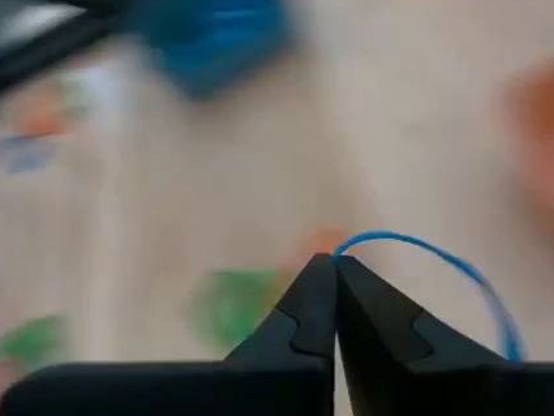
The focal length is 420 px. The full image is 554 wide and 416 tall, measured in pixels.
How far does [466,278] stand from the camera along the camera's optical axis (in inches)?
9.17

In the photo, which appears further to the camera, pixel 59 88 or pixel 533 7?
pixel 59 88

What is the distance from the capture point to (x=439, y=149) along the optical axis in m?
0.278

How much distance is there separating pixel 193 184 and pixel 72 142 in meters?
0.189

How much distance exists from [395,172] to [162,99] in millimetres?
261

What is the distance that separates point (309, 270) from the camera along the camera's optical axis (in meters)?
0.095

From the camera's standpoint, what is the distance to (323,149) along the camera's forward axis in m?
0.317

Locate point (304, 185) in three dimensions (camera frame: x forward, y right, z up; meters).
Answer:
(0.309, 0.020, 0.016)

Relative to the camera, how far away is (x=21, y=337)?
0.349m

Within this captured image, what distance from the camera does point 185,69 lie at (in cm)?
36.2

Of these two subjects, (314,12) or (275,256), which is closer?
(275,256)

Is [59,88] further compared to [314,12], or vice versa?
[59,88]

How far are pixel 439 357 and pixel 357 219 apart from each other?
0.222 meters

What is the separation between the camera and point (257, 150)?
0.344 metres

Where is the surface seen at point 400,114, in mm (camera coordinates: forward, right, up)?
(305, 91, 69)

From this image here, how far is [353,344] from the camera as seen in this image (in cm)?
8.4

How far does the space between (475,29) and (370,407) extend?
1.070 feet
